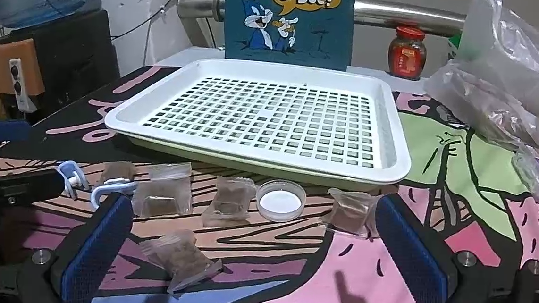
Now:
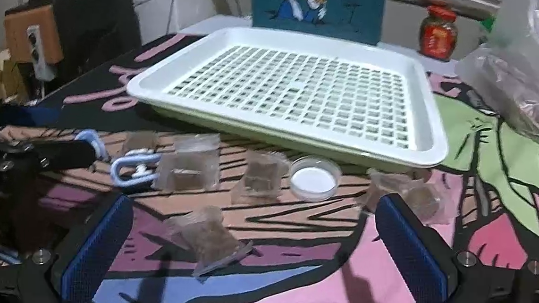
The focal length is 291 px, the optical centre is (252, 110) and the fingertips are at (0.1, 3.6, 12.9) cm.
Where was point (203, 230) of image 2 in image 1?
[177, 250]
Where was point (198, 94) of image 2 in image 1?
[172, 125]
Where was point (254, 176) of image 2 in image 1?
[223, 200]
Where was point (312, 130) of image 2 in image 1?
[279, 155]
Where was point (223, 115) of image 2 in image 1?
[195, 144]
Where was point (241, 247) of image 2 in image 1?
[211, 265]
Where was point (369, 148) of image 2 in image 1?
[334, 170]
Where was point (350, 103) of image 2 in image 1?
[317, 127]
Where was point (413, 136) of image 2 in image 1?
[379, 155]
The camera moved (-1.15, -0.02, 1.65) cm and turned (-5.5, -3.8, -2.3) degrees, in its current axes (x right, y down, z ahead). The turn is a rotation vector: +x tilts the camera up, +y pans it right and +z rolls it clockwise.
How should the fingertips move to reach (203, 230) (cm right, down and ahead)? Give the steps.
Same point in image 1: (177, 250)
Lens distortion: too large to triangulate
Depth by eye ~ 16.7 cm
Right of the camera ~ -3.0 cm
Down from the camera ~ 7.4 cm
From the fingertips = (right, down, depth) - fingertips = (-3.0, 7.4, 16.7) - (0.1, 3.6, 12.9) = (-3.1, 3.8, 3.8) cm
Would the fingertips close on that exact spot? no
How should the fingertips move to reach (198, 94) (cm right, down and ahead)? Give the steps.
Same point in image 1: (172, 125)
Lens distortion: small
With the camera's turn undone = (172, 125) rotated by (5.5, 3.8, 2.3) degrees = (192, 94)
Shift in x = 192 - 198 = -6 px, too small to triangulate
Depth by eye ~ 32.3 cm
Right of the camera = (x - centre x) * depth / focal length = (198 - 252) * 32.3 / 291 = -6.0 cm
Down from the camera = (y - centre y) * depth / focal length = (94 - 110) * 32.3 / 291 = -1.8 cm
From the fingertips = (right, down, depth) - fingertips = (-6.0, -1.8, 32.3) - (0.1, 3.6, 12.9) = (-6.1, -5.4, 19.4) cm
Would the fingertips close on that exact spot? no
